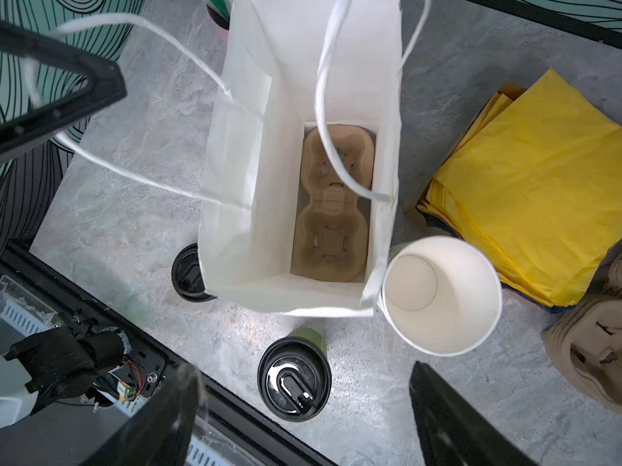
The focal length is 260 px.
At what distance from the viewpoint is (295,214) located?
0.398 m

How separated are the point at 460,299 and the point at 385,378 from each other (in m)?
0.212

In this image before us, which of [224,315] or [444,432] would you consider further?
[224,315]

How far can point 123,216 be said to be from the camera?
0.468 meters

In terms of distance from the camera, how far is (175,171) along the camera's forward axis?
46.4 cm

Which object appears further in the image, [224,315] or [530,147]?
[224,315]

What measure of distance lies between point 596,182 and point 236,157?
43.6 centimetres

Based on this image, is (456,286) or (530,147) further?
(530,147)

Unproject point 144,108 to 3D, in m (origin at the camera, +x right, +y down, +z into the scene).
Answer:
(-0.317, -0.221, 0.481)

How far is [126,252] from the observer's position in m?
0.463

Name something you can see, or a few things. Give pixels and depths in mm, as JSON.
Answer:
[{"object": "sheet", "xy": [537, 181], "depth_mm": 355}, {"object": "carrier", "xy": [332, 201], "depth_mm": 380}]

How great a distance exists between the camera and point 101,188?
18.82 inches

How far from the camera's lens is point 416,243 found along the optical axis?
0.215 m

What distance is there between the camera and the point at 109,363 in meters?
0.402

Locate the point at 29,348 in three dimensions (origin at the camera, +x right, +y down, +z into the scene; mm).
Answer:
(-370, 142, 329)

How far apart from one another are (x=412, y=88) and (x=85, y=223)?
2.053 feet

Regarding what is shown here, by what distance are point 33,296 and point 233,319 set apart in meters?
0.400

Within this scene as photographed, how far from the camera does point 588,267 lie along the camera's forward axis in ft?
1.092
